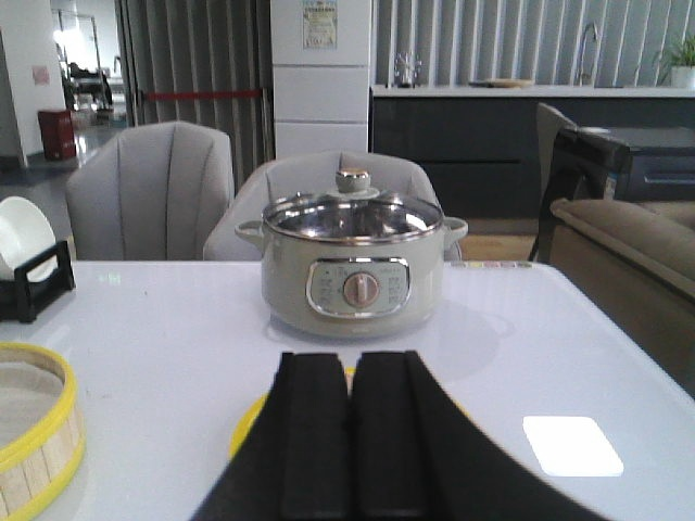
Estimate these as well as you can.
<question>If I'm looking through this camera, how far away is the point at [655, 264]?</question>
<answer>Around 1252 millimetres.</answer>
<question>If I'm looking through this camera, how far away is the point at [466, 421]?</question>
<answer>Around 88 millimetres.</answer>
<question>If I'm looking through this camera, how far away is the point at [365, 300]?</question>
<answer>Around 611 millimetres.</answer>
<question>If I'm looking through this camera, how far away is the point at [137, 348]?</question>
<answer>Around 651 millimetres.</answer>
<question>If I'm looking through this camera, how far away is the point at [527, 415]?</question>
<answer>Around 538 millimetres.</answer>
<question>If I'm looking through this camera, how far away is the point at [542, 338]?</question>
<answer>Around 685 millimetres.</answer>
